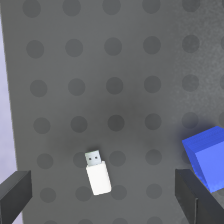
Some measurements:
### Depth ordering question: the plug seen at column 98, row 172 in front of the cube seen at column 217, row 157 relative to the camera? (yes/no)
No

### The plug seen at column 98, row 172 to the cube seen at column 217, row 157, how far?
4 inches

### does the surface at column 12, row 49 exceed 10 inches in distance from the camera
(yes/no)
No

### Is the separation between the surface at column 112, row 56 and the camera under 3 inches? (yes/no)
No

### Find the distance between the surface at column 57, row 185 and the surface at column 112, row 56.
5 inches

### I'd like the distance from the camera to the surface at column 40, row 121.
7 inches

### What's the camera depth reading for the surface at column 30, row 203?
8 inches

